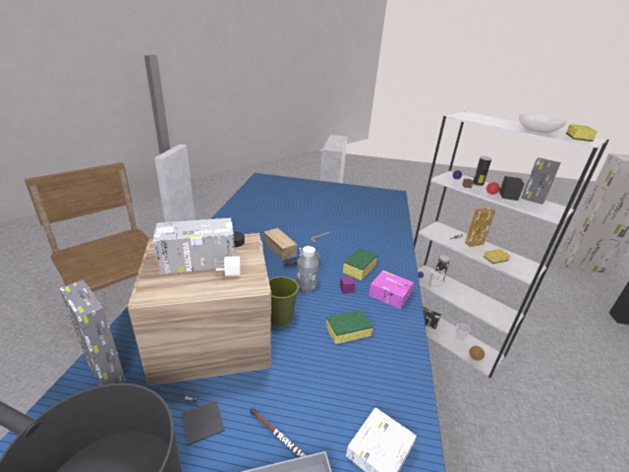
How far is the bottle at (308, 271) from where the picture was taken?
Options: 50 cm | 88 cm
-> 88 cm
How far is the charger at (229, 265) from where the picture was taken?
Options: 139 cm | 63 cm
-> 63 cm
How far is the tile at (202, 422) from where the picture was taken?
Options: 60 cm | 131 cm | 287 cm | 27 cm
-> 60 cm
